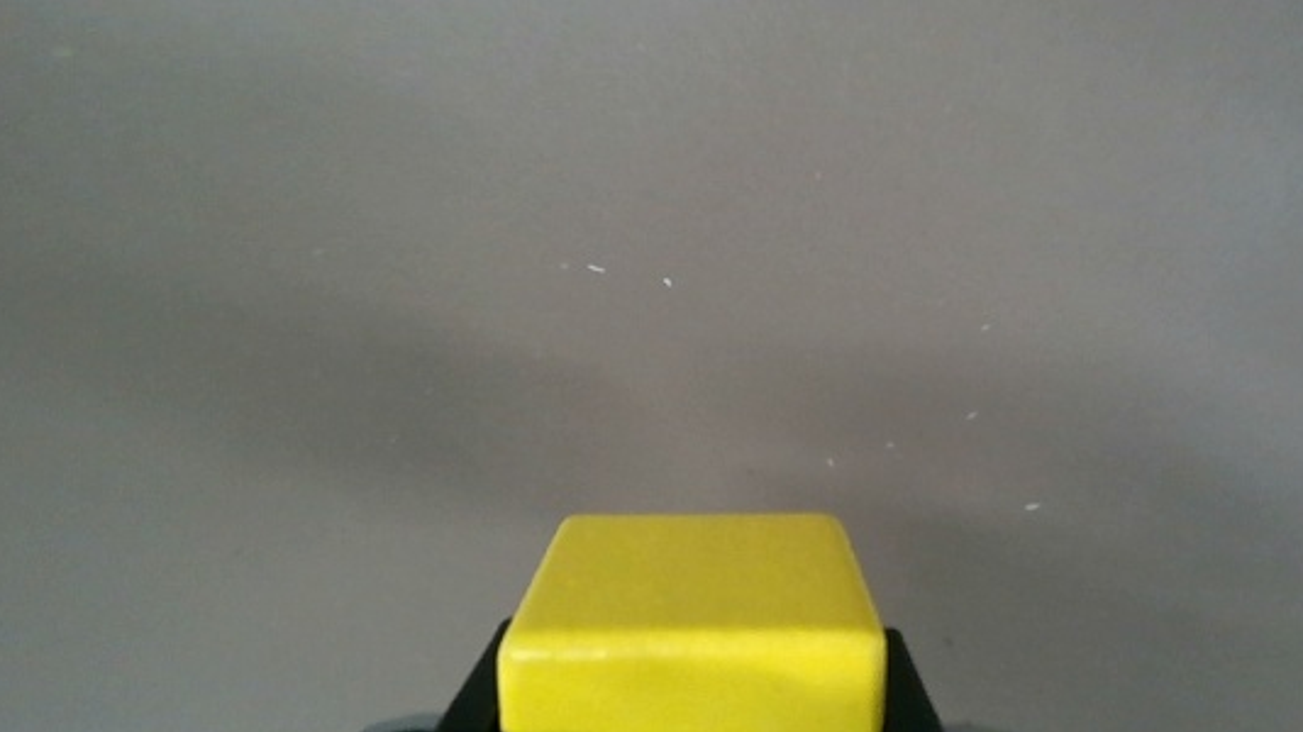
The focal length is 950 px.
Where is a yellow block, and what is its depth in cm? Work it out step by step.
Location: (694, 660)
Edges: (503, 714), (879, 714)
Size in the image = 879 - 503 = 376 px
Real size ≈ 5.0 cm
Distance from the camera = focal length · real size / size in the image = 950 · 5.0 / 376 = 12.6 cm
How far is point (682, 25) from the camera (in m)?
0.26
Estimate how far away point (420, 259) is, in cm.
28.1
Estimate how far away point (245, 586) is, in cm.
30.7
